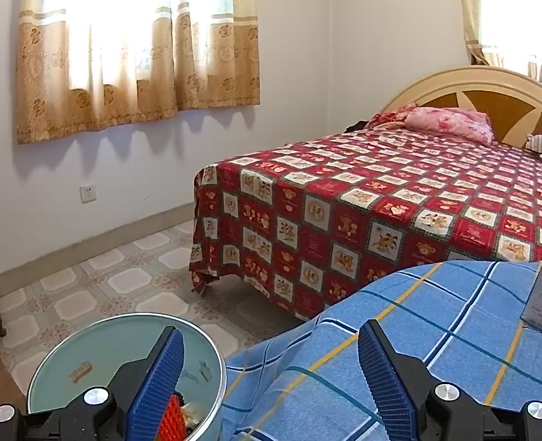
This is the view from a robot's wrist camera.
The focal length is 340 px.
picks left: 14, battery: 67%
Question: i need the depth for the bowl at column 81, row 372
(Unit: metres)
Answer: 0.341 m

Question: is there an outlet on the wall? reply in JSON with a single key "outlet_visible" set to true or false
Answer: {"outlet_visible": true}

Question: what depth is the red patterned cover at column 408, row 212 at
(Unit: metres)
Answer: 0.710 m

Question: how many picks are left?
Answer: There are 14 picks left.

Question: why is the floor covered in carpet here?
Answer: It isn't carpet, the floor is patterned tile.

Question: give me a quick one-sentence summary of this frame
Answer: A bedroom seen past dark gripper fingers, with a round pale container and a blue plaid cloth up close and a bed under a patterned cover behind them.

